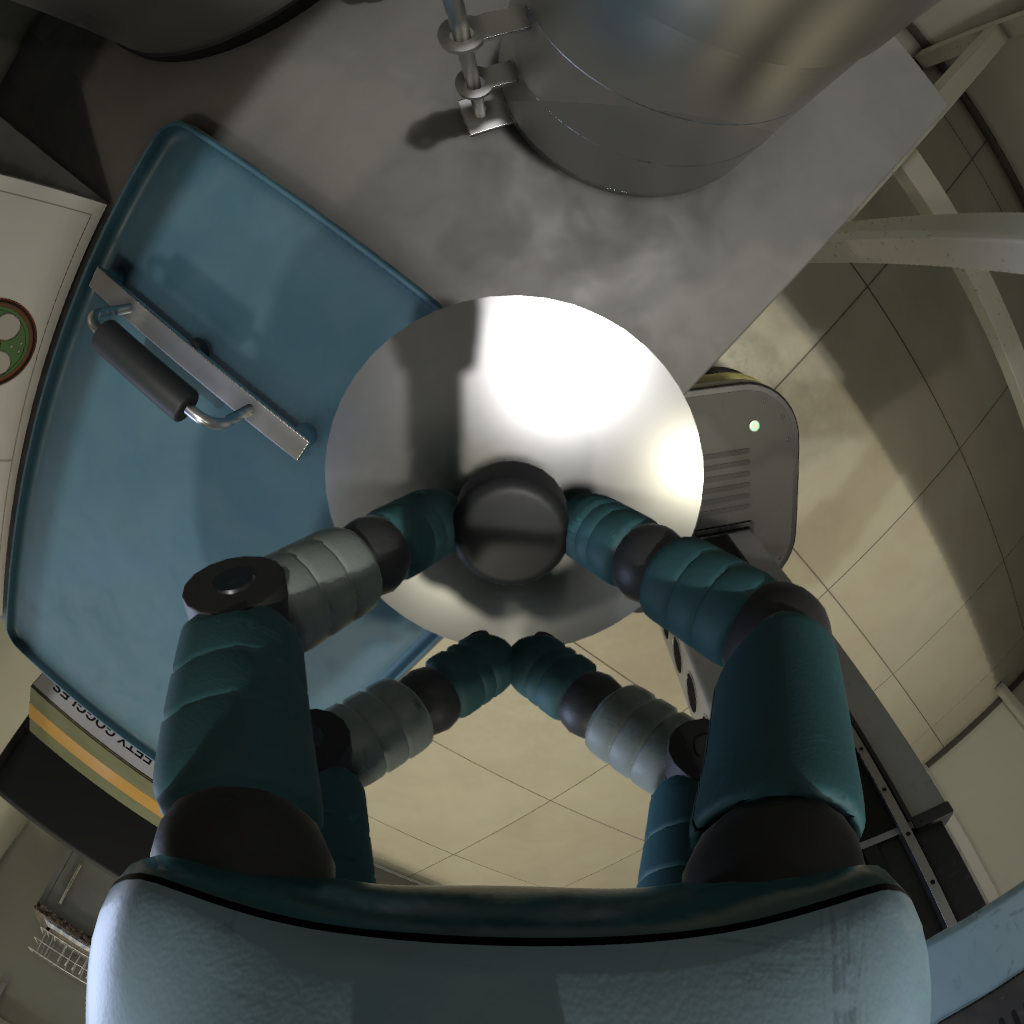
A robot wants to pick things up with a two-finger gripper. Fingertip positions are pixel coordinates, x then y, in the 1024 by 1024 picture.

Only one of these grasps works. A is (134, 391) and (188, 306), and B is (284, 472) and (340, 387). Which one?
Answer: A

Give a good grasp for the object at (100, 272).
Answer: [[147, 406], [191, 306]]

